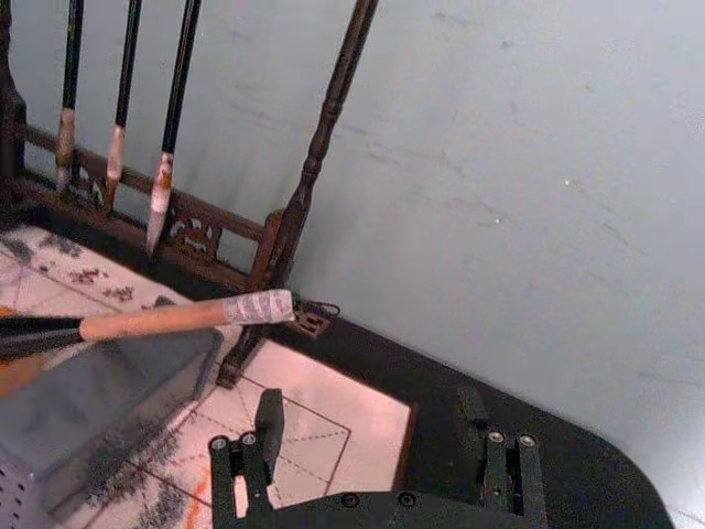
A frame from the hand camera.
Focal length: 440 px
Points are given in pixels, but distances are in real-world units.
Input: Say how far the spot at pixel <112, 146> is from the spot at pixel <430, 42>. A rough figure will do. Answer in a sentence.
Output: The distance of the spot at pixel <112, 146> from the spot at pixel <430, 42> is about 26 centimetres.
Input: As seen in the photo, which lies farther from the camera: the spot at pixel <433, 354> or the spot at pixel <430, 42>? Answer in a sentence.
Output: Between the spot at pixel <430, 42> and the spot at pixel <433, 354>, the one that lies farther from the camera is the spot at pixel <433, 354>.
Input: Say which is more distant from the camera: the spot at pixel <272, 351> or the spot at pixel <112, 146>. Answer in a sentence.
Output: Looking at the spot at pixel <272, 351> and the spot at pixel <112, 146>, the one further back is the spot at pixel <272, 351>.
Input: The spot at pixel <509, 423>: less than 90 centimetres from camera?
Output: Yes
